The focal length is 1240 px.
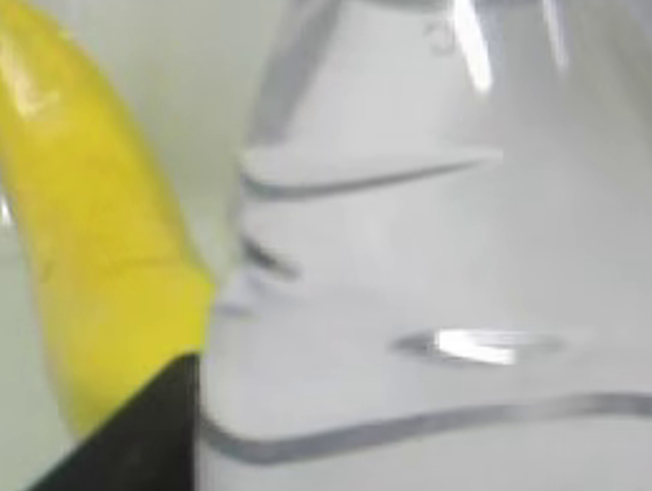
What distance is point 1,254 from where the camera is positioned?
319mm

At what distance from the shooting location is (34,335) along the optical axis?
11.64 inches

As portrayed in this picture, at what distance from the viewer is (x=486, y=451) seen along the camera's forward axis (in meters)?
0.080

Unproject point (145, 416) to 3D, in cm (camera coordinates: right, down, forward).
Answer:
(-1.5, 1.4, 10.9)

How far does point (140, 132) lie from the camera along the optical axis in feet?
0.990

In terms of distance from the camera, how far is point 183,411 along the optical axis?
0.107 metres

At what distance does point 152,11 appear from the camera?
315mm

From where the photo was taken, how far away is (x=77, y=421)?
214 millimetres

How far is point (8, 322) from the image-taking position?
0.300m

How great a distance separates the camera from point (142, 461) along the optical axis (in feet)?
0.332
